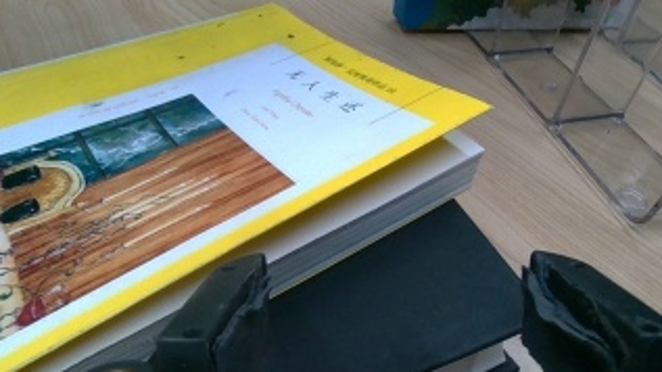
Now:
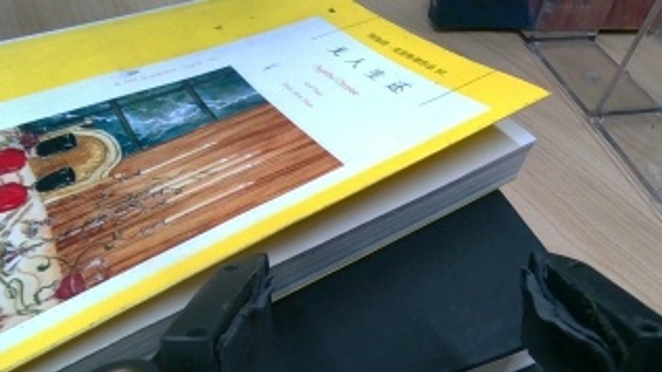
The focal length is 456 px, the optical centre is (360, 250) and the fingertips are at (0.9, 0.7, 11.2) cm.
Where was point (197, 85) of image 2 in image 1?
[159, 113]
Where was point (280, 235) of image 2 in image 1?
[234, 253]
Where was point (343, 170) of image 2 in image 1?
[295, 188]
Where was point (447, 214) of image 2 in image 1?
[404, 225]
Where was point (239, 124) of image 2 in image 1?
[198, 149]
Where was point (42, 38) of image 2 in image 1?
[9, 75]
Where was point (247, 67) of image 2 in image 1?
[208, 95]
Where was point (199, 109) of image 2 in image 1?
[161, 137]
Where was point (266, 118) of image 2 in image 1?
[224, 142]
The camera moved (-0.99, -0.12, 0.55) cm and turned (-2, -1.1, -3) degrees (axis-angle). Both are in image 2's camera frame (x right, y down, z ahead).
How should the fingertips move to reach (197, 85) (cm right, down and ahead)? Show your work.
Match in image 1: (159, 113)
Lens distortion: small
With the camera's turn undone = (159, 113) rotated by (2, 1.1, 3) degrees = (175, 86)
Shift in x = 175 - 197 = -22 px
Pixels from centre = 175 - 360 = -185 px
Depth = (focal length * move right - pixels from centre * move ahead) / shift = (456 * (-0.99) - (-185) * 0.55) / (-22) = (-451.44 - (-101.75)) / (-22) = -349.69 / (-22) = 15.9 cm
Right of the camera = (x - centre x) * depth / focal length = (197 - 360) * 15.9 / 456 = -5.7 cm
Down from the camera = (y - centre y) * depth / focal length = (85 - 250) * 15.9 / 456 = -5.8 cm
From the fingertips = (right, down, depth) - fingertips = (-5.7, -5.8, 15.9) - (0.9, 0.7, 11.2) = (-6.6, -6.5, 4.7) cm
Between the fingers? no
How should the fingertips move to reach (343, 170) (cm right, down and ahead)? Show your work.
Match in image 1: (295, 188)
Lens distortion: small
With the camera's turn undone = (295, 188) rotated by (2, 1.1, 3) degrees = (307, 169)
Shift in x = 307 - 343 = -36 px
Pixels from centre = 307 - 360 = -53 px
Depth = (focal length * move right - pixels from centre * move ahead) / shift = (456 * (-0.99) - (-53) * 0.55) / (-36) = (-451.44 - (-29.15)) / (-36) = -422.29 / (-36) = 11.7 cm
Right of the camera = (x - centre x) * depth / focal length = (343 - 360) * 11.7 / 456 = -0.4 cm
Down from the camera = (y - centre y) * depth / focal length = (170 - 250) * 11.7 / 456 = -2.1 cm
From the fingertips = (right, down, depth) - fingertips = (-0.4, -2.1, 11.7) - (0.9, 0.7, 11.2) = (-1.3, -2.8, 0.5) cm
Between the fingers? no
